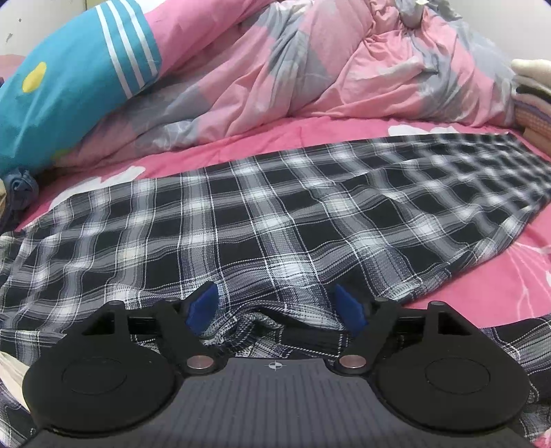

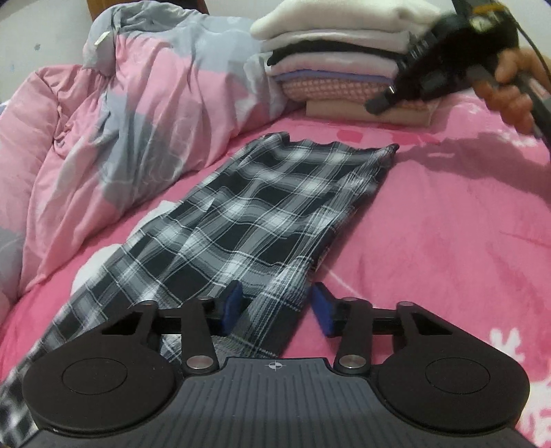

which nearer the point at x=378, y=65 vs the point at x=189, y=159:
The point at x=378, y=65.
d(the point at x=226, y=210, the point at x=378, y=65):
289 millimetres.
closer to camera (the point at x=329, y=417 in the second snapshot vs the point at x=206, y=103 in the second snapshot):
The point at x=329, y=417 in the second snapshot.
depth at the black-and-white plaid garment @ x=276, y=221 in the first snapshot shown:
207 millimetres.
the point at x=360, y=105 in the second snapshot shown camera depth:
379 millimetres.
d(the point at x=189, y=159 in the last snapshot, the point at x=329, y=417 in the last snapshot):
399 millimetres.
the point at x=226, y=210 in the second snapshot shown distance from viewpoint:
238 millimetres.
